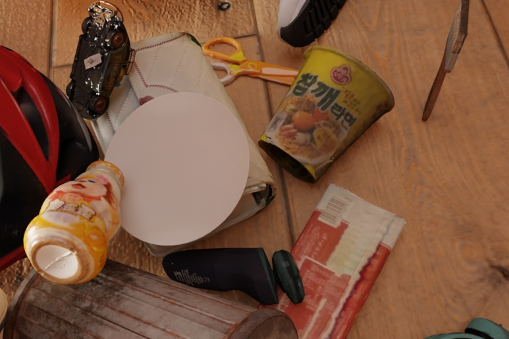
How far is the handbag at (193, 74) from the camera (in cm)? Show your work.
Edge pixels: (131, 44), (235, 224)
Real span ≈ 20.6 cm
Span in the image = √((235 - 131)² + (224 - 44)²) = 208 px
Focal length ≈ 600 px
Depth = focal length · real span / span in the image = 600 · 20.6 / 208 = 59.4 cm
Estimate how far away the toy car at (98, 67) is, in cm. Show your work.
Edge pixels: (114, 5), (87, 119)
Real span ≈ 11.0 cm
Span in the image = √((114 - 87)² + (119 - 5)²) = 117 px
Depth = focal length · real span / span in the image = 600 · 11.0 / 117 = 56.4 cm
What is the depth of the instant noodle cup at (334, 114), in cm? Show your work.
Edge pixels: (272, 159), (366, 65)
Real span ≈ 12.9 cm
Span in the image = √((366 - 272)² + (159 - 65)²) = 133 px
Depth = focal length · real span / span in the image = 600 · 12.9 / 133 = 58.2 cm
